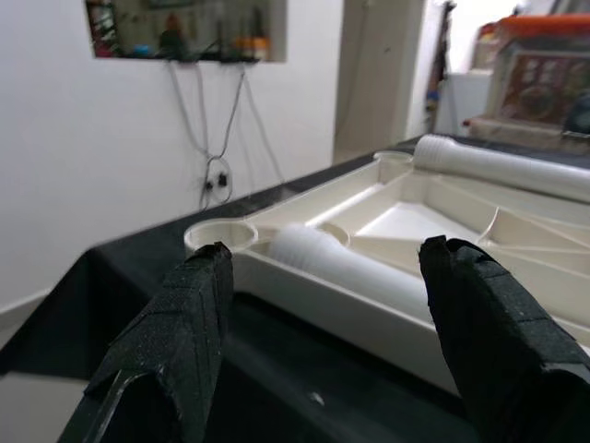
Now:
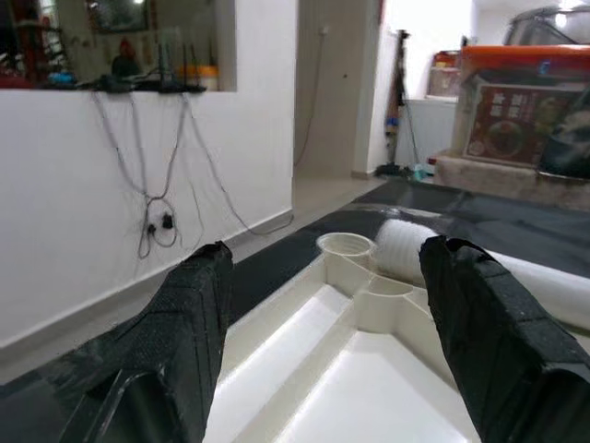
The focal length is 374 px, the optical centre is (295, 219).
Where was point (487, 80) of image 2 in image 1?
[522, 49]
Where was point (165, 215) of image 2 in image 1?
[220, 174]
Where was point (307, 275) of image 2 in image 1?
[366, 173]
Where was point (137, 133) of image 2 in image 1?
[201, 98]
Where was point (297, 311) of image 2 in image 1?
[360, 192]
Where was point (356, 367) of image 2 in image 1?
[399, 214]
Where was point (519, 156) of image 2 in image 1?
[548, 118]
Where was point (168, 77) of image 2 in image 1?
[225, 48]
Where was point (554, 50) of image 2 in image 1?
[589, 17]
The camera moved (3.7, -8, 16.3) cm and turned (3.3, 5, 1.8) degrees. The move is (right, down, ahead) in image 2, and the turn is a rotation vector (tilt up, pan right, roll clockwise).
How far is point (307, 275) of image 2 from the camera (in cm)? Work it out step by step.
In image 1: (366, 173)
Lens distortion: small
Corrected for the turn = (366, 173) rotated by (-3.3, -5, -1.8) degrees = (331, 194)
Disparity in y = 194 - 275 = -81 px
Pixels from centre = 194 - 219 = -25 px
Depth = (focal length * move down - pixels from centre * move ahead) / disparity = (374 * (-8) - (-25) * 16.3) / (-81) = (-2992 - (-407.5)) / (-81) = -2584.5 / (-81) = 31.9 cm
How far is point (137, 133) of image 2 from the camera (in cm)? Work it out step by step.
In image 1: (201, 98)
Lens distortion: small
Corrected for the turn = (201, 98) rotated by (-3.3, -5, -1.8) degrees = (164, 122)
Disparity in x = 164 - 137 = 27 px
Pixels from centre = 164 - 295 = -131 px
Depth = (focal length * move right - pixels from centre * move ahead) / disparity = (374 * 3.7 - (-131) * 16.3) / 27 = (1383.8 - (-2135.3)) / 27 = 3519.1 / 27 = 130.3 cm
